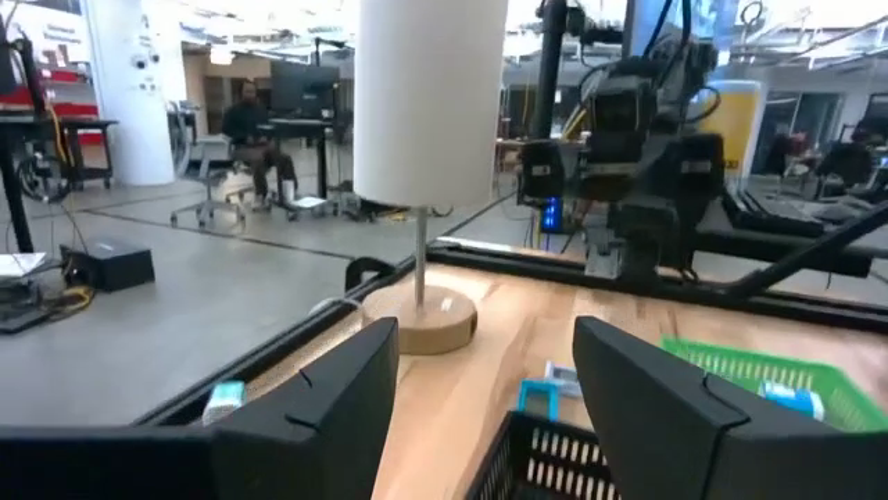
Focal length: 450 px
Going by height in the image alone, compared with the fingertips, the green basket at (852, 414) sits lower.
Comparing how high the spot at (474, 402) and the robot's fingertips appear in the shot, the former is lower.
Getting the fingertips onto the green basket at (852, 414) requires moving 31.5 cm right, 18.8 cm down and 19.8 cm forward.
